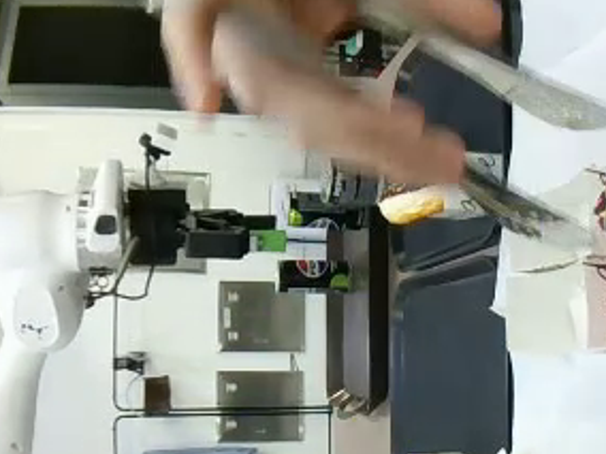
> How far is the spot at pixel (67, 75) from me, looking through this camera in feet? No need to be exact.
~14 feet
> the depth at the spot at pixel (131, 37) in feet? No need to be exact.
~15 feet
> How much distance separates the camera from the spot at pixel (184, 163) in feet? No need to be exact.
~15 feet
> Tell me if the spot at pixel (538, 450) is farther away than the spot at pixel (152, 333). (Y/N)
N
